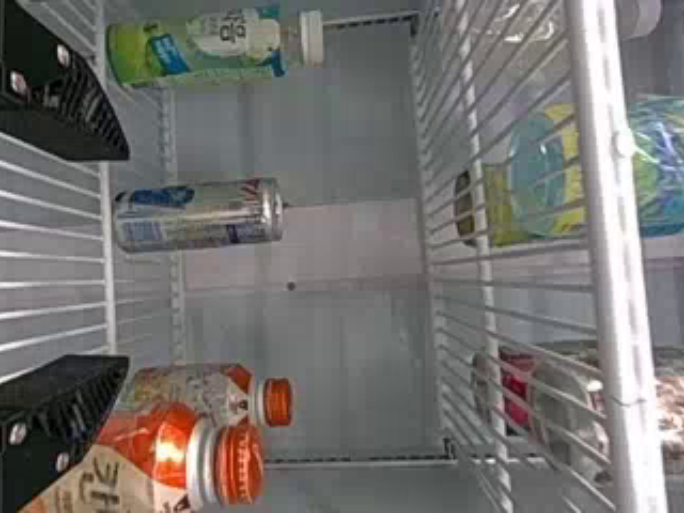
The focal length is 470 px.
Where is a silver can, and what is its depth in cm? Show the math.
Position in the image: (221, 214)
Edges: (114, 224), (280, 209)
Span in pixels = sqrt((280 - 114)^2 + (224 - 209)^2) = 167 px
Physical span: about 13.3 cm
Distance = focal length * physical span / span in pixels = 470 * 13.3 / 167 = 37.4 cm
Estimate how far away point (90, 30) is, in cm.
37.8
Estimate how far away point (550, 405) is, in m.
0.24
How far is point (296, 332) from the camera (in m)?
0.52
